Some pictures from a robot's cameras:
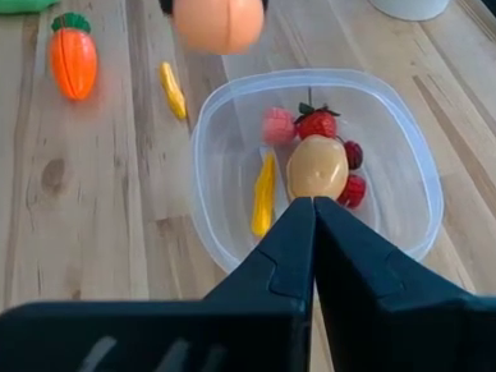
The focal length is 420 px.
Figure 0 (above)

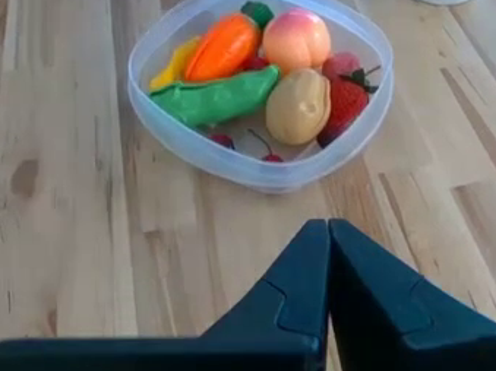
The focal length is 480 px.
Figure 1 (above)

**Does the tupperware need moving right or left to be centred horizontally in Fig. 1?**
left

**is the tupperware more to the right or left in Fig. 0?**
right

